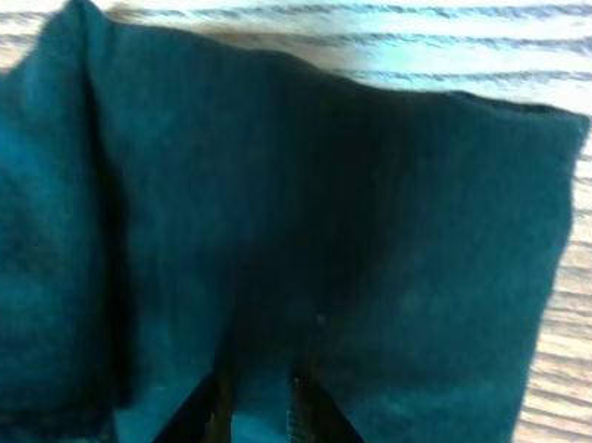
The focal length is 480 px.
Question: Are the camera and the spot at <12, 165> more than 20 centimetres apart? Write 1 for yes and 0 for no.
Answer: 0

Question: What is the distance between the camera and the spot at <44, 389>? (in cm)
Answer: Measured from the camera, the spot at <44, 389> is 10.0 centimetres away.

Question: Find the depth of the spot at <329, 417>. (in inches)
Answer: The distance from the camera to the spot at <329, 417> is 2.8 inches.

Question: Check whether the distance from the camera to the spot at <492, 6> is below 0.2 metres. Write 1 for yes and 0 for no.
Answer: 1

